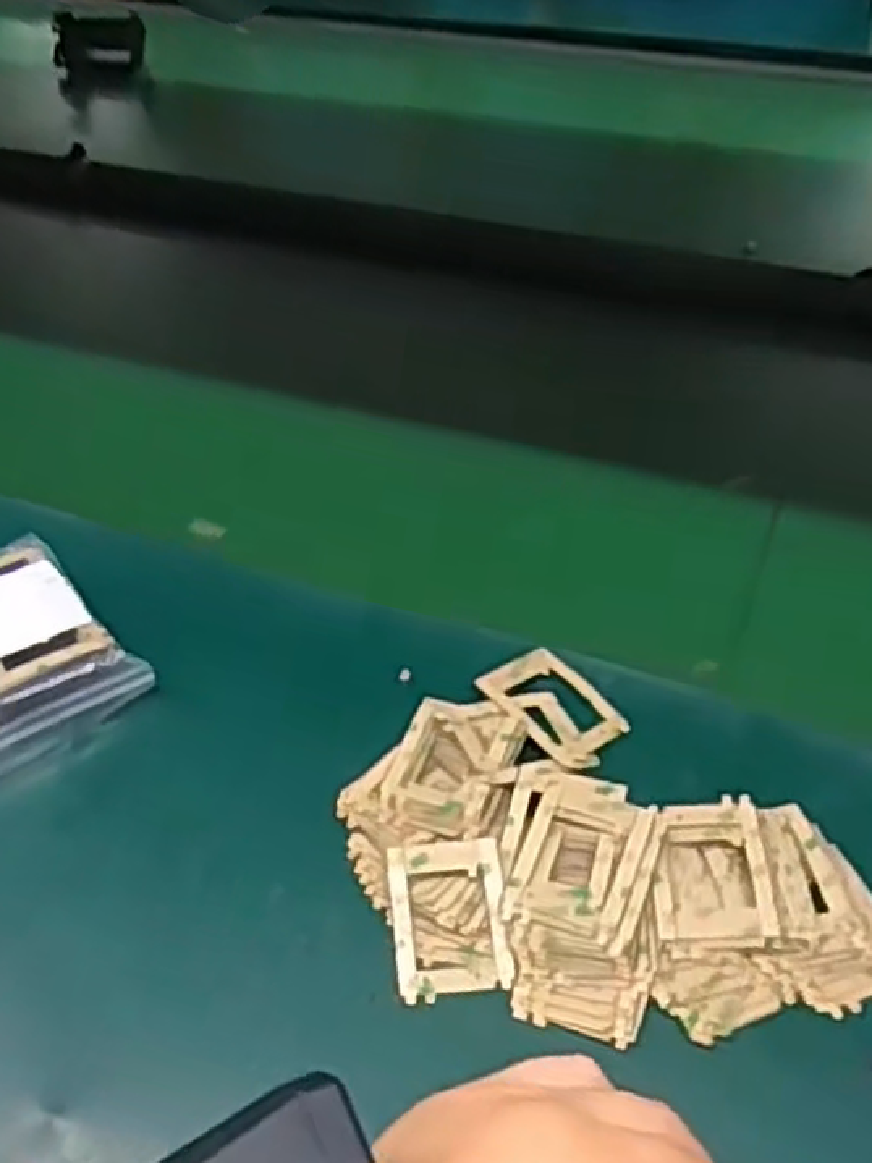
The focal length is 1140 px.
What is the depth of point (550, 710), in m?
0.453
